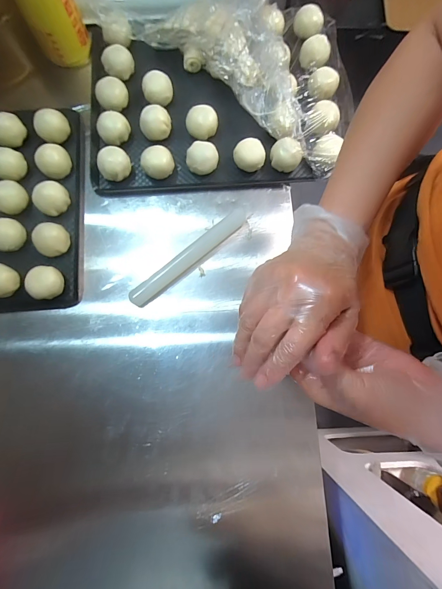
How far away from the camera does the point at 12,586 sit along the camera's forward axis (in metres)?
0.603

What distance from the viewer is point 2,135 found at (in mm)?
494

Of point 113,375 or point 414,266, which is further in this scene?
point 113,375

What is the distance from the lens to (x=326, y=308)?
7.49 inches

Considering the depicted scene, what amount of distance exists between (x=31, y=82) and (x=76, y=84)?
0.259 feet

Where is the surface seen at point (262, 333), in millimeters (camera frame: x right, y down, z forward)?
(28, 27, 204)

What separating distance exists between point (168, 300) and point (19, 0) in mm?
501

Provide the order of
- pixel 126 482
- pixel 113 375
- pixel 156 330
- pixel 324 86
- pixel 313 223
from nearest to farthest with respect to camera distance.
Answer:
pixel 313 223 → pixel 156 330 → pixel 324 86 → pixel 126 482 → pixel 113 375

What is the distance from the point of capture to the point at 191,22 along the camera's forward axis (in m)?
0.495

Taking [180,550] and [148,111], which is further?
[180,550]

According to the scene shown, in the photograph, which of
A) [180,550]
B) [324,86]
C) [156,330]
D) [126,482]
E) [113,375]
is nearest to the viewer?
[156,330]

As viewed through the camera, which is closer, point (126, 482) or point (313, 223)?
point (313, 223)

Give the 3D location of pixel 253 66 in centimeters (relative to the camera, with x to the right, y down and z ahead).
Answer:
(5.4, -37.6, 48.9)

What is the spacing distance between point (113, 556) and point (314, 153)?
3.133ft

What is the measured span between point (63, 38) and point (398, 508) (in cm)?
103.0

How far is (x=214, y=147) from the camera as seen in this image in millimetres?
482

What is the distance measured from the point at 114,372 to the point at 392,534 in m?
1.072

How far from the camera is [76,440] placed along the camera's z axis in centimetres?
103.9

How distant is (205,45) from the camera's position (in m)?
0.500

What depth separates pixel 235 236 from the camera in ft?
1.584

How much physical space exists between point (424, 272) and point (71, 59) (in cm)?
68.0

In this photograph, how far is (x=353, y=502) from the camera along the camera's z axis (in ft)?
1.975

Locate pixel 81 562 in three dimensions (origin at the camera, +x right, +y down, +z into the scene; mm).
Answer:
(-315, 606, 670)
